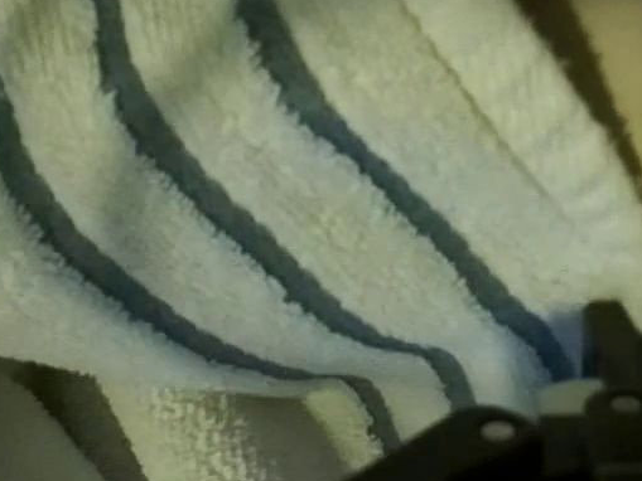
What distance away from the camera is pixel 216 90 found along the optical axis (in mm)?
155

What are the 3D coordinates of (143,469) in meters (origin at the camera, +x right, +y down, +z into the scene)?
(-0.037, 0.049, 0.207)

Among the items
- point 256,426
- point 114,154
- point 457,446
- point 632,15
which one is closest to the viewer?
point 457,446

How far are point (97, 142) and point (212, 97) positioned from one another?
0.076 feet

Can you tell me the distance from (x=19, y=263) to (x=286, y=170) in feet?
0.170

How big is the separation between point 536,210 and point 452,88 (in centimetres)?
2.4

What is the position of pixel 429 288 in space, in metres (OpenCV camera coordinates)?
(0.018, 0.008, 0.156)

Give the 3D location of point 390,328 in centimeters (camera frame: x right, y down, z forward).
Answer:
(1.2, 1.5, 16.1)

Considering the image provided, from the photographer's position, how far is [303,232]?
15.8 cm

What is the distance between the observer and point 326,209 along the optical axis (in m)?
0.155

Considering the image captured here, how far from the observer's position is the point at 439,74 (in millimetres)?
144

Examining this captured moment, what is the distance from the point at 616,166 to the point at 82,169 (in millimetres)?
90

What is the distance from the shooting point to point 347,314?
0.529 ft

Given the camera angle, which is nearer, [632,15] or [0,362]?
[632,15]

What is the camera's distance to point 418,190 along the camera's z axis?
15.0cm

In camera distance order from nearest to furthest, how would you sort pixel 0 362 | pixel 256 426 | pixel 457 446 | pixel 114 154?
pixel 457 446 < pixel 114 154 < pixel 256 426 < pixel 0 362

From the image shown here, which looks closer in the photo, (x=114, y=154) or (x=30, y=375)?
(x=114, y=154)

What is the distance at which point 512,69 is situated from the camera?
0.462 ft

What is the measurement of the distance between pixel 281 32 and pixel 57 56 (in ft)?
0.138

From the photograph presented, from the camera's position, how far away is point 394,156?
0.149 meters

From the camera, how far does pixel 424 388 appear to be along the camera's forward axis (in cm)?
17.9

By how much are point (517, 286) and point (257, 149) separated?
4.9cm
